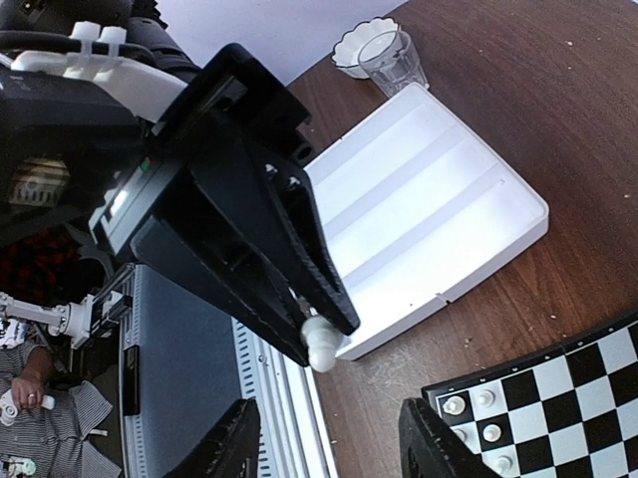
Query: How far is the surface at (584,411) from me, looking through this camera?
Result: 200 mm.
Query: depth of the surface at (168,178)
Result: 106 mm.
Query: Q: distance between the surface at (509,272) and the surface at (212,139)?
Result: 310 mm.
Query: So how far away from us is the surface at (402,320) in this picture?
Result: 320 mm.
Query: So which is further, the surface at (429,384) or the surface at (98,104)?
Result: The surface at (429,384).
Query: distance from camera to the surface at (509,272)?
Result: 306 mm.
Query: Camera distance of the surface at (212,139)?
Result: 101 mm.
